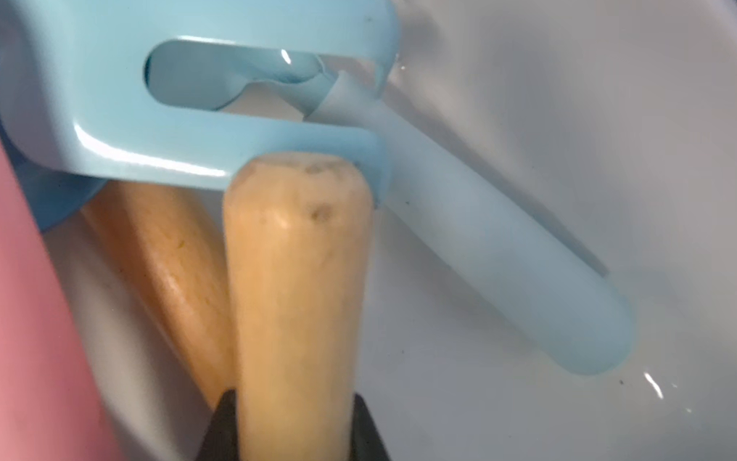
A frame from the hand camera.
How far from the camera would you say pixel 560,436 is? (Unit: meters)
About 0.166 meters
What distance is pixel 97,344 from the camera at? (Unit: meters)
About 0.111 meters
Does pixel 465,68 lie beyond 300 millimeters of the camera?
No
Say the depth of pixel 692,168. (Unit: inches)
About 5.3 inches
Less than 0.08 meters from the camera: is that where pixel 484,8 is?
No
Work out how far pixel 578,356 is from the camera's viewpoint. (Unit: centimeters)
About 15.5 centimeters
